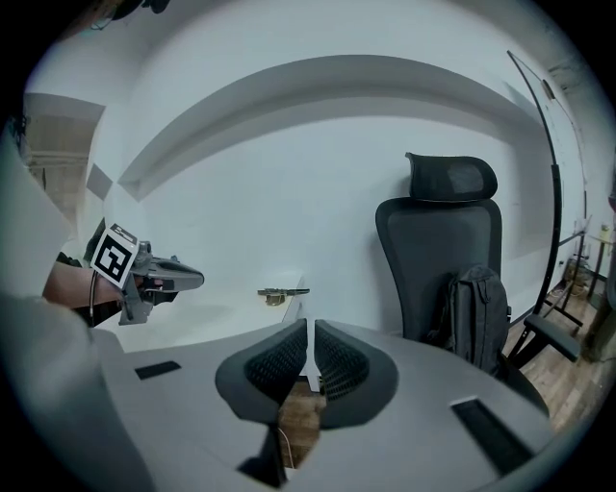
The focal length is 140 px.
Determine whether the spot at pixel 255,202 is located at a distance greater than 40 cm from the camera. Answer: yes
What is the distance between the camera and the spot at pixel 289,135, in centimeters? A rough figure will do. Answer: 50 cm
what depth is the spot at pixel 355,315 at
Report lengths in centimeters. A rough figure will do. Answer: 63 cm
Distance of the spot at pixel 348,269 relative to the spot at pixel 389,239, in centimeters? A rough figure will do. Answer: 22 cm
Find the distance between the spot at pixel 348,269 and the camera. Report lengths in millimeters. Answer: 581 mm
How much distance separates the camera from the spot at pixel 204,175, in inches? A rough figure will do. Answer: 23 in
